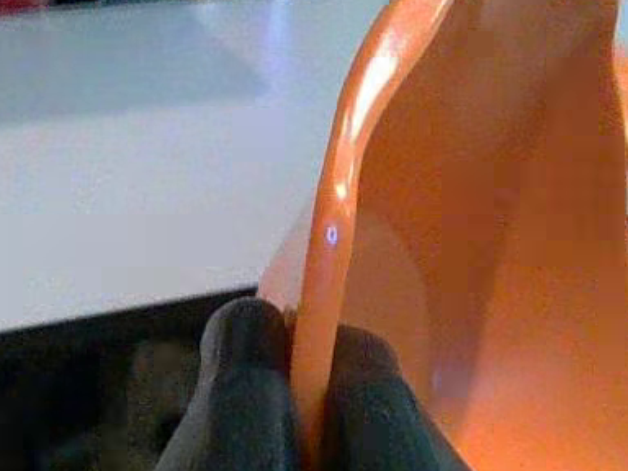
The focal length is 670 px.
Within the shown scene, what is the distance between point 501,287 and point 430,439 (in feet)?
0.494

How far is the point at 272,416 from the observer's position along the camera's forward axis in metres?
0.067

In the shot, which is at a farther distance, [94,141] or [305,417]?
[94,141]

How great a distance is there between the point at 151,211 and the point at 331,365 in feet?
1.036

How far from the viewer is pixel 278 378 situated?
0.073m

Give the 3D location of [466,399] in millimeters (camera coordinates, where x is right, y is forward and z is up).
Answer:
(47, 208, -51)

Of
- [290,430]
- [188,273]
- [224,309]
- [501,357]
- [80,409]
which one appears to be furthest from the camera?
[80,409]

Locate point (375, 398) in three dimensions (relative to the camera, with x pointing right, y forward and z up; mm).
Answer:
(6, 69, -17)

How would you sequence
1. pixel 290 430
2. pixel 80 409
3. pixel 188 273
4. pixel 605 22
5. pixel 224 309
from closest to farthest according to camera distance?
pixel 290 430, pixel 224 309, pixel 605 22, pixel 188 273, pixel 80 409

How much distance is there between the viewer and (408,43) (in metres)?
0.093

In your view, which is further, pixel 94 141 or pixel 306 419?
pixel 94 141

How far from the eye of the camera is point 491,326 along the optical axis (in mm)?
211

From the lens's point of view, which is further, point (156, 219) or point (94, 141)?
point (94, 141)

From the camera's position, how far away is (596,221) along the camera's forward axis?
20.4 centimetres

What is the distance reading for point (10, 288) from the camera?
0.303 m

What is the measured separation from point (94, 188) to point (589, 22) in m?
0.308

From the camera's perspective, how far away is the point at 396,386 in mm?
72

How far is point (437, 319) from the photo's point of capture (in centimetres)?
20.4

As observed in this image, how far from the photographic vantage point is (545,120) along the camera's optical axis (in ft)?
0.615

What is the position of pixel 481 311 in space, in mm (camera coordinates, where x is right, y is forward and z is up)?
(51, 210, -24)

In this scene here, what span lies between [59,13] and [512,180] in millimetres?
777

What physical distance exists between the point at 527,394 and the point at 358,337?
150 mm

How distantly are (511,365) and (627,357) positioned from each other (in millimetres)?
34
